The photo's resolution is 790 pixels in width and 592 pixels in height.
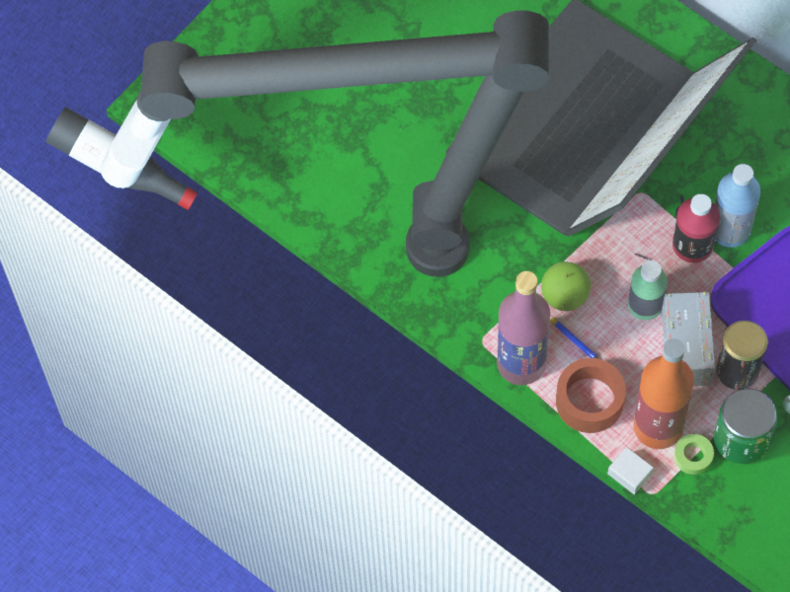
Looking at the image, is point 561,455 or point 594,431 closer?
point 594,431

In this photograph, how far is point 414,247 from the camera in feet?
12.874

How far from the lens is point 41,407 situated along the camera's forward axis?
4808mm

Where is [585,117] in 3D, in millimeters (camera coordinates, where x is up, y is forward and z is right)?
(286, 4037, 305)

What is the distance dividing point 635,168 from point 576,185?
5.95 inches

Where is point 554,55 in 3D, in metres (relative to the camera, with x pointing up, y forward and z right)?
(0.390, 4.086, 0.259)

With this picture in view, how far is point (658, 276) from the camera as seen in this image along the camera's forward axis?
3.794 metres

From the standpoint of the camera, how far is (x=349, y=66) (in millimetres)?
3410

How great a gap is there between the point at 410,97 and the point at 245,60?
669 millimetres

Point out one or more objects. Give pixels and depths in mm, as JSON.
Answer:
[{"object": "jar", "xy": [745, 426], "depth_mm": 3711}]

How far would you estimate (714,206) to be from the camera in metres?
3.857

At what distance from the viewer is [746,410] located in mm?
3722

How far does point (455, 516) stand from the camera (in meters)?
3.521

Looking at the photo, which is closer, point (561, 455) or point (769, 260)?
point (769, 260)

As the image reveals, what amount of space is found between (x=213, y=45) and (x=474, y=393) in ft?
3.307

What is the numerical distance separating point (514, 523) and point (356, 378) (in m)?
0.418

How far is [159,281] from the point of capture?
193.36 inches

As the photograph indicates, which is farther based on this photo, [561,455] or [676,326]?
[561,455]
